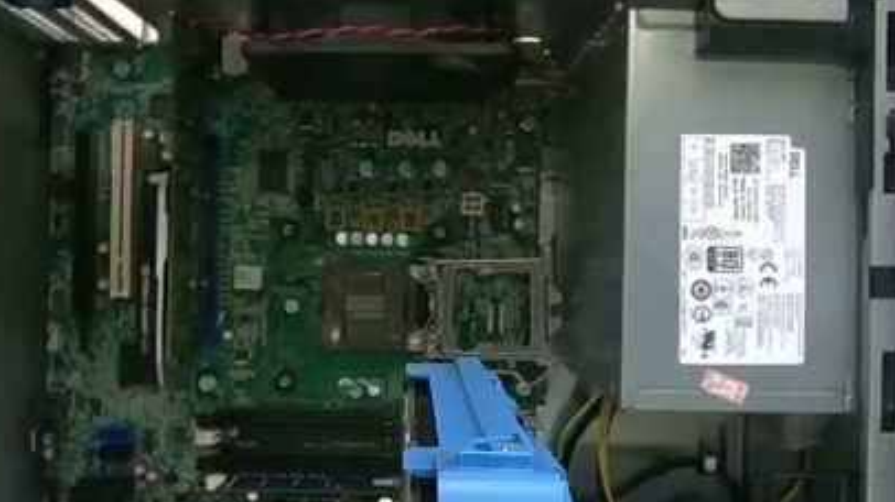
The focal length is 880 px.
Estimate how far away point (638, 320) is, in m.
0.294
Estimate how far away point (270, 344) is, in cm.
43.5
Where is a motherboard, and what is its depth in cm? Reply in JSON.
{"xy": [267, 249], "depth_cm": 43.5}
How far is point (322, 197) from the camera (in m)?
0.436
